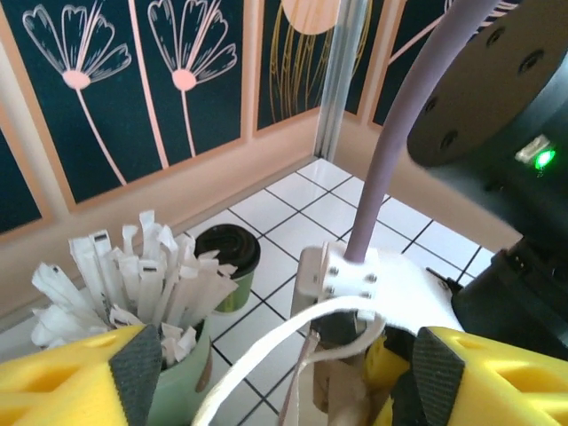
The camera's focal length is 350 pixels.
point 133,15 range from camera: 41.5 centimetres
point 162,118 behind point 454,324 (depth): 36.3 centimetres
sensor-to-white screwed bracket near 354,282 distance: 13.5 centimetres
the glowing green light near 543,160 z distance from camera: 9.0 centimetres
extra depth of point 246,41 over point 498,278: 41.1 centimetres
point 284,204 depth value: 70.9 centimetres
